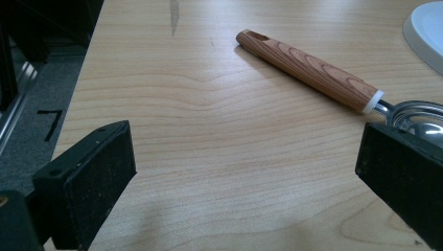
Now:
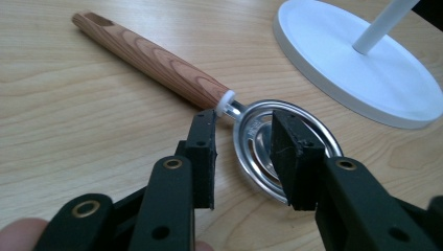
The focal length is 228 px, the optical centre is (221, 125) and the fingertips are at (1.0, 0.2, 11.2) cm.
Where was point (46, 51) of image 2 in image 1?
[221, 61]
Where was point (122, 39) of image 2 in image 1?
[279, 49]
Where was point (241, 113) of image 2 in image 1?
[391, 111]
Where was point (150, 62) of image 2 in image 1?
[304, 66]
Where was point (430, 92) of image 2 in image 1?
out of view
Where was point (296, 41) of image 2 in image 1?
[439, 47]
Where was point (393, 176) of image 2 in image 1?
out of view
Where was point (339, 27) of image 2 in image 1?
out of view
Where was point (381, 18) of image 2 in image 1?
out of view
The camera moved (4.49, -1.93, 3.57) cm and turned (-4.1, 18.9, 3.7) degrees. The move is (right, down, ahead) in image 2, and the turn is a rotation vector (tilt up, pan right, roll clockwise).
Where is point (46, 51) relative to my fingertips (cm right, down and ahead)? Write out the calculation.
Same point in image 1: (221, 61)
Lens distortion: small
Corrected for the turn = (221, 61) rotated by (4.1, -18.9, -3.7) degrees = (137, 41)
Parallax in x = 137 - 46 = 91 px
Pixels from centre = 137 - 221 = -84 px
Depth = (focal length * move right - pixels from centre * move ahead) / parallax = (228 * 4.49 - (-84) * 3.57) / 91 = (1023.72 - (-299.88)) / 91 = 1323.6 / 91 = 14.5 cm
Right of the camera ~ -11.3 cm
Down from the camera ~ -4.8 cm
From the fingertips = (right, down, depth) - fingertips = (-11.3, -4.8, 14.5) - (1.0, 0.2, 11.2) = (-12.3, -5.0, 3.3) cm
Between the fingers? no
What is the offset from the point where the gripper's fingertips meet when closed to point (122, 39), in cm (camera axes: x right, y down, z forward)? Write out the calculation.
Same point in image 1: (279, 49)
Lens distortion: small
Corrected for the turn = (279, 49) rotated by (4.1, -18.9, -3.7) degrees = (198, 31)
Parallax in x = 198 - 122 = 76 px
Pixels from centre = 198 - 221 = -23 px
Depth = (focal length * move right - pixels from centre * move ahead) / parallax = (228 * 4.49 - (-23) * 3.57) / 76 = (1023.72 - (-82.11)) / 76 = 1105.83 / 76 = 14.6 cm
Right of the camera = (x - centre x) * depth / focal length = (122 - 221) * 14.6 / 228 = -6.3 cm
Down from the camera = (y - centre y) * depth / focal length = (39 - 125) * 14.6 / 228 = -5.5 cm
From the fingertips = (right, down, depth) - fingertips = (-6.3, -5.5, 14.6) - (1.0, 0.2, 11.2) = (-7.3, -5.7, 3.4) cm
Between the fingers? no
